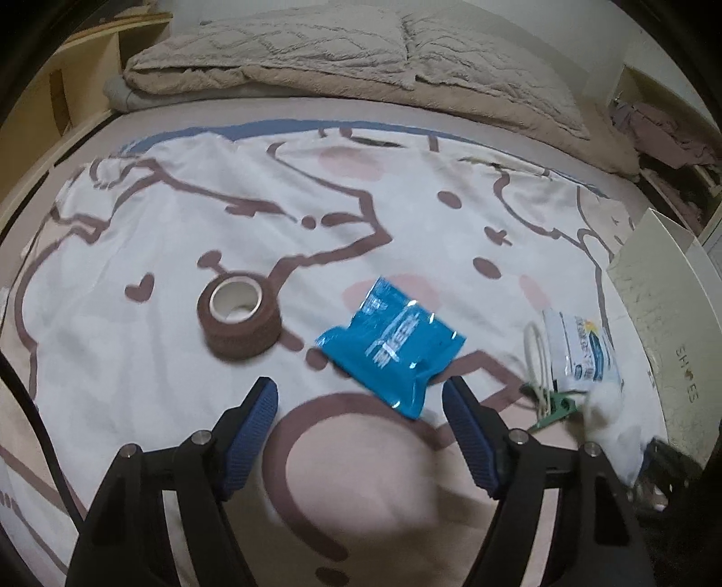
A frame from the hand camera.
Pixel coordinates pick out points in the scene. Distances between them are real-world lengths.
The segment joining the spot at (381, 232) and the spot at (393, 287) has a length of 2 inches.
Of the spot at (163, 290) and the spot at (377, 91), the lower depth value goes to the spot at (163, 290).
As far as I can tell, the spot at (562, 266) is 9 inches from the camera.
